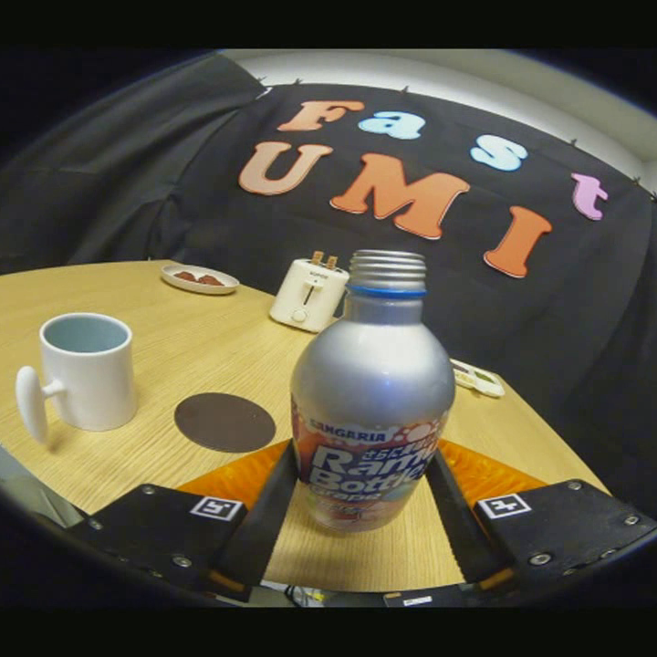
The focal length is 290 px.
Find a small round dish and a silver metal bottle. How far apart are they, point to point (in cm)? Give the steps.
Small round dish: at (217, 288), depth: about 62.9 cm
Silver metal bottle: at (370, 375), depth: about 9.7 cm
Offset in the image plane: about 35.1 cm
Depth offset = 62.9 - 9.7 = 53.2 cm
Distance = sqrt(offset in the image plane^2 + depth offset^2) = sqrt(35.1^2 + 53.2^2) = 63.7 cm
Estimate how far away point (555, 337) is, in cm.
76.8
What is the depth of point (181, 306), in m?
0.480
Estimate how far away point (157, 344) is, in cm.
31.6
